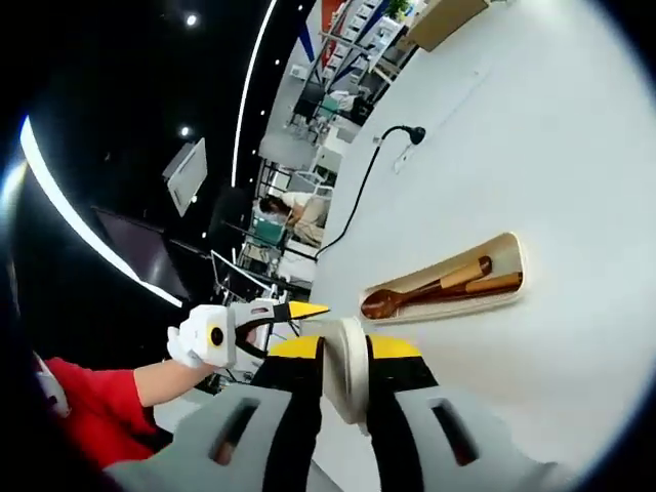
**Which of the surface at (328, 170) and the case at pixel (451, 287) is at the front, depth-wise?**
case at pixel (451, 287)

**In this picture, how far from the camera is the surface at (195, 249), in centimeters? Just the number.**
75.5

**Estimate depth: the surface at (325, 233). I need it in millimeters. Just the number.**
815

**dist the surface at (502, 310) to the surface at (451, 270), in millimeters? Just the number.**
68

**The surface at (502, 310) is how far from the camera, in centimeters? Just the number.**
13.3

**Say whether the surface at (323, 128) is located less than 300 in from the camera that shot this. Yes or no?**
Yes

